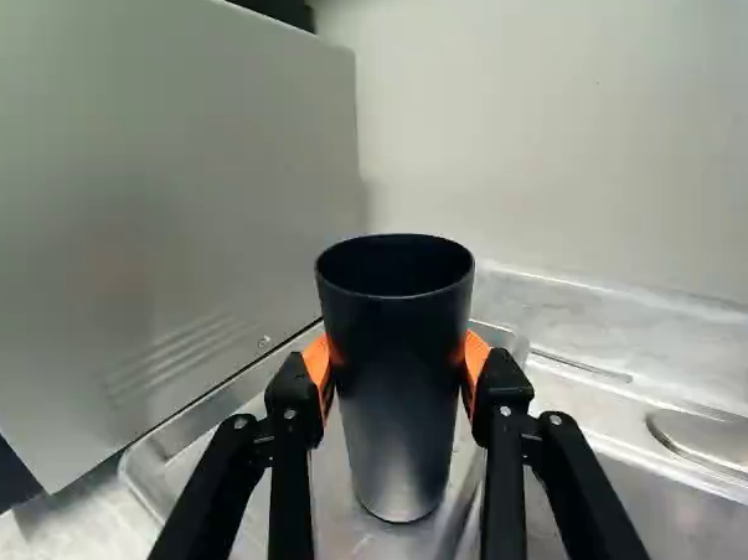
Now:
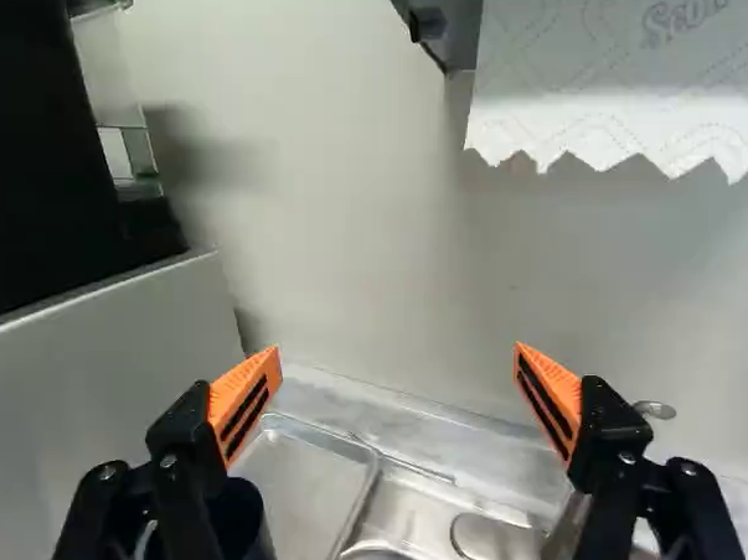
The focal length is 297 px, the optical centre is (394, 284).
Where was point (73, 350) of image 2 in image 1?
[201, 59]
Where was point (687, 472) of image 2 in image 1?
on the gripper
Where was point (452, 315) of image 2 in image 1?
[671, 124]
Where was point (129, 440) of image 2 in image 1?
[244, 238]
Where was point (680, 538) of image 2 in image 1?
on the gripper
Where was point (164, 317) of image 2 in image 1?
[295, 92]
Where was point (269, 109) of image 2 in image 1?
out of view
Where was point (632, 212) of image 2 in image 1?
out of view
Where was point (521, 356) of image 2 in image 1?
moved
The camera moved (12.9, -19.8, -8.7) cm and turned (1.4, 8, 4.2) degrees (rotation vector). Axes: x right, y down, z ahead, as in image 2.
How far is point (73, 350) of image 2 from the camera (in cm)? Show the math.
In image 1: (201, 59)
Lens distortion: too large to triangulate
Depth by eye ~ 26.7 cm
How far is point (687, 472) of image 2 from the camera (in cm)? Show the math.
In image 1: it moves with the camera, so can't triangulate
Depth by eye ~ 9.7 cm
